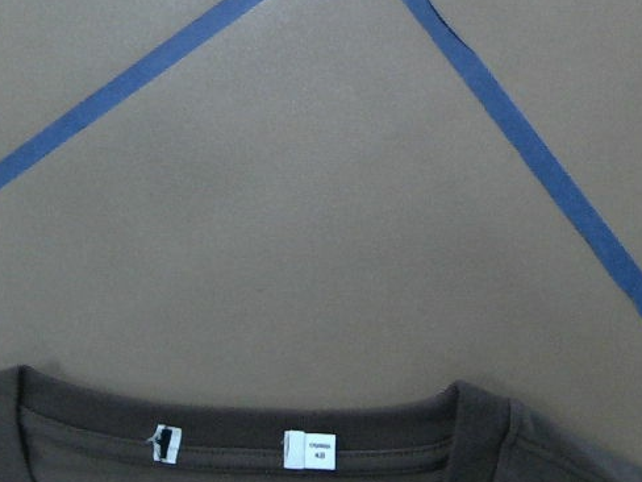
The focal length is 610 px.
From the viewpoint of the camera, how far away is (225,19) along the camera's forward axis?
0.821 feet

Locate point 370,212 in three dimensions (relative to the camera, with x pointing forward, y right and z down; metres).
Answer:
(0.236, 0.019, -0.011)

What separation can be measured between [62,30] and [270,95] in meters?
0.095

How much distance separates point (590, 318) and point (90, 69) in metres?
0.221

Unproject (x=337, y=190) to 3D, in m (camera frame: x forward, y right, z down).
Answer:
(0.238, 0.006, -0.020)

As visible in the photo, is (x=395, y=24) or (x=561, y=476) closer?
(x=561, y=476)

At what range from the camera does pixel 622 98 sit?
234 millimetres

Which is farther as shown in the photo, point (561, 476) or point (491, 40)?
point (491, 40)

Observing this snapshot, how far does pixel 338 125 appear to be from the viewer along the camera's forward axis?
241 mm

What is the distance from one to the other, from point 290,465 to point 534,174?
0.143 meters

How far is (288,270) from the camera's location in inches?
9.30

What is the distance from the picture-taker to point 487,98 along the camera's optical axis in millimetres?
238

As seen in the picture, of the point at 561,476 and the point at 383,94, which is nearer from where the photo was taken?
the point at 561,476

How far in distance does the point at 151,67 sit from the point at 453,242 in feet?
0.464

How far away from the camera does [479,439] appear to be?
0.729 ft

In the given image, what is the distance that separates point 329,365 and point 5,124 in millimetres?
168

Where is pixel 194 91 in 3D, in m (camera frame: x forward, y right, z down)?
(0.248, -0.052, -0.061)

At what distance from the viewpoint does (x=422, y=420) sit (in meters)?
0.226

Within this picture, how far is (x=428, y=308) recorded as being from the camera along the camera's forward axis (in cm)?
23.1

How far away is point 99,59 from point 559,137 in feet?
0.616

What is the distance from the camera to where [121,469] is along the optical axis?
229mm
